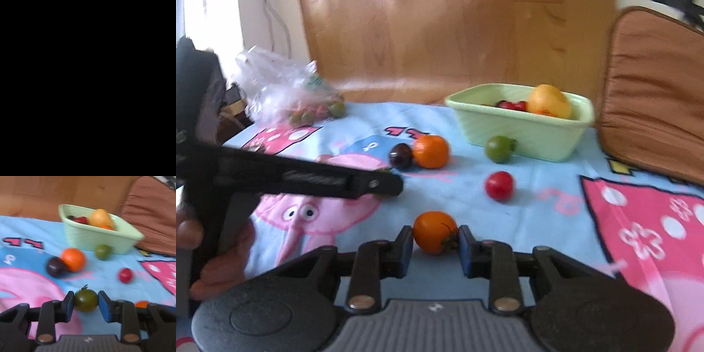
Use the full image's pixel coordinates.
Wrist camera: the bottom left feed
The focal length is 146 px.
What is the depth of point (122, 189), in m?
0.415
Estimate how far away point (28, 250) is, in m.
0.224
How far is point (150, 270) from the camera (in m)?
0.285
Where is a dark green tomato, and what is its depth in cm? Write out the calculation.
Position in the image: (86, 301)
Opposite edges: (75, 307), (96, 292)
Size in the image = √((96 - 75)² + (307 - 292)²) = 26 px
Actual size ≈ 2.7 cm
Depth = focal length · actual size / size in the image = 146 · 2.7 / 26 = 15.2 cm
